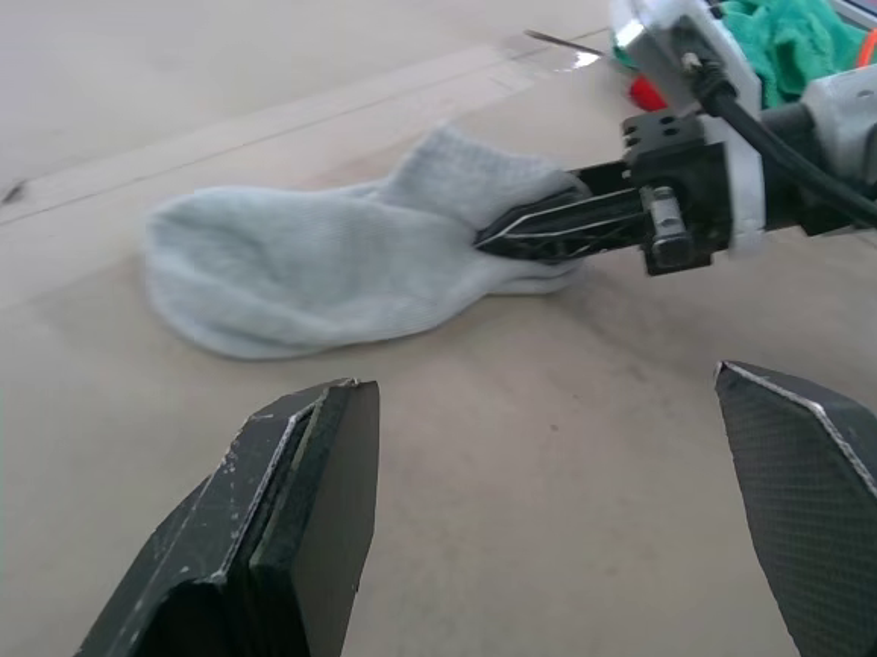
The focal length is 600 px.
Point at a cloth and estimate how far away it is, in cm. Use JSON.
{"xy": [261, 273], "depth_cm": 24.2}
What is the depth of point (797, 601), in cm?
7.5
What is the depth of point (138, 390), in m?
0.201
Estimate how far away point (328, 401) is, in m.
0.079
